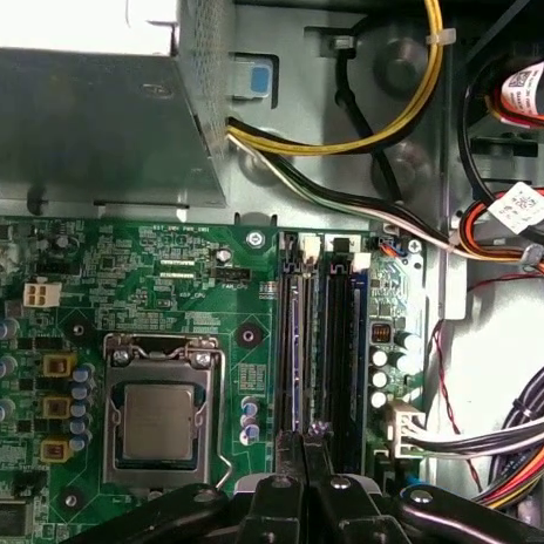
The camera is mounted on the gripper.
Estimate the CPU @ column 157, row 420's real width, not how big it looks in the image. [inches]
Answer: About 1.2 inches
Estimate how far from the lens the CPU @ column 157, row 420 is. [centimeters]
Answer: About 20.1 centimeters
